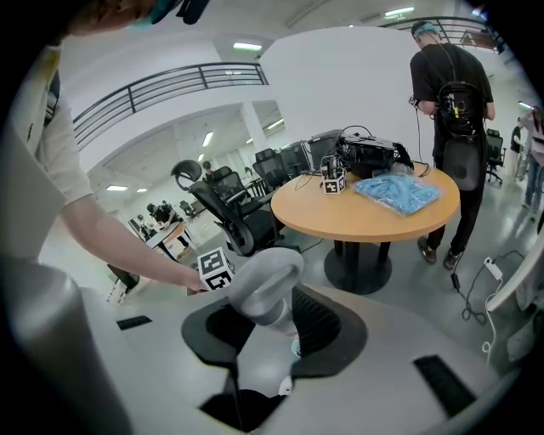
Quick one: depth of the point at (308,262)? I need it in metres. It's roughly 1.25 m from the lens.
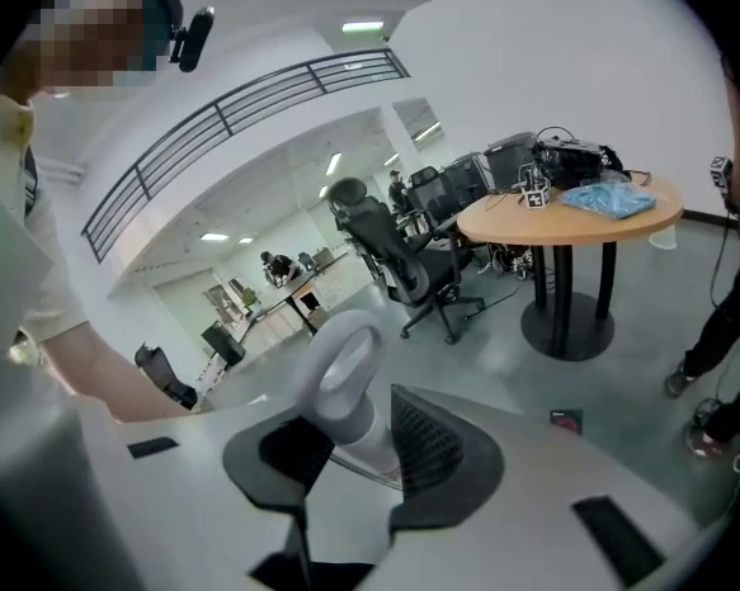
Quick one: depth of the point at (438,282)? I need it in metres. It's roughly 1.14 m from the lens.
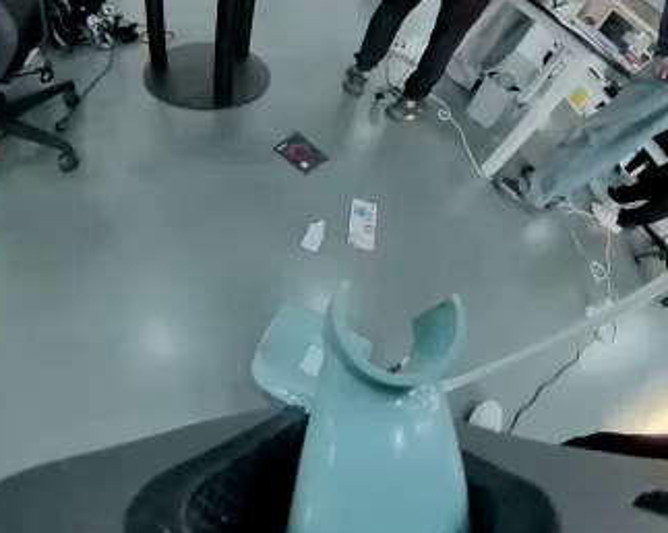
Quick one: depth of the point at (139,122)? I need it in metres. It's roughly 1.06 m from the lens.
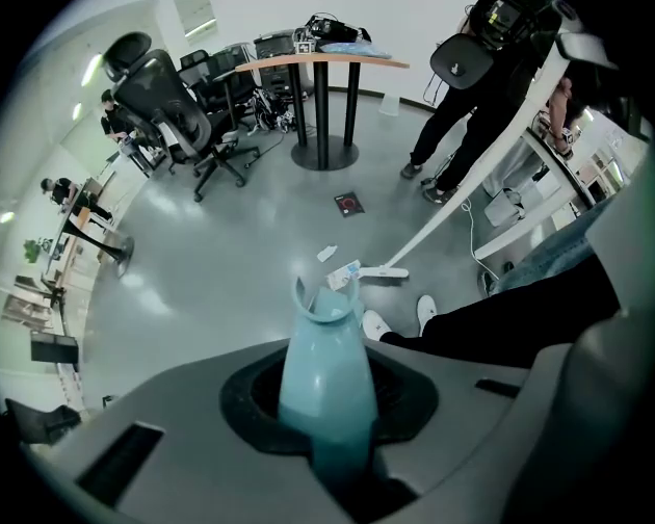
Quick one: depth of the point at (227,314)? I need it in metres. It's roughly 0.77 m from the lens.
